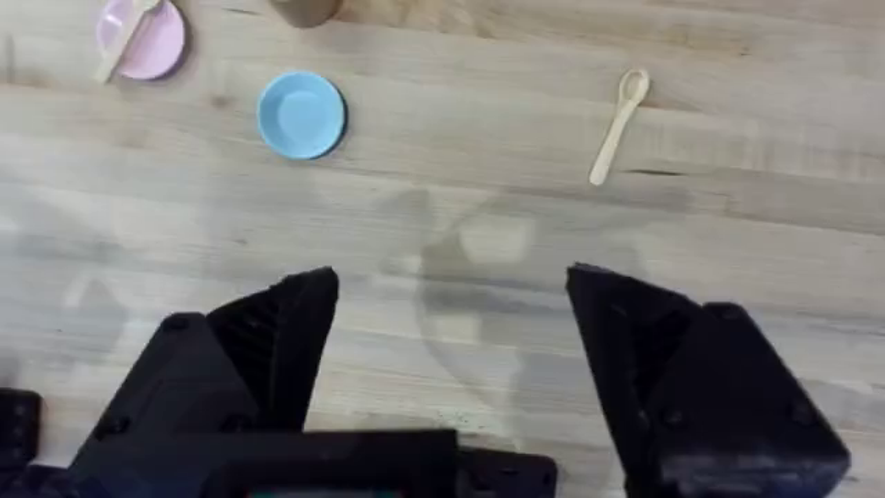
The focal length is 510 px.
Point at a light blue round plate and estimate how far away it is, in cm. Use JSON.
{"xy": [302, 115], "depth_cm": 46.2}
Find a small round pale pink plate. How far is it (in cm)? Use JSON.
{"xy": [155, 50], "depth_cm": 46.0}
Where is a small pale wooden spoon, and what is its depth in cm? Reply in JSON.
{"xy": [118, 50], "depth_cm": 45.9}
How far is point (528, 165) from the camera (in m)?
0.465
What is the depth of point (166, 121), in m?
0.469
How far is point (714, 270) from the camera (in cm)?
46.7
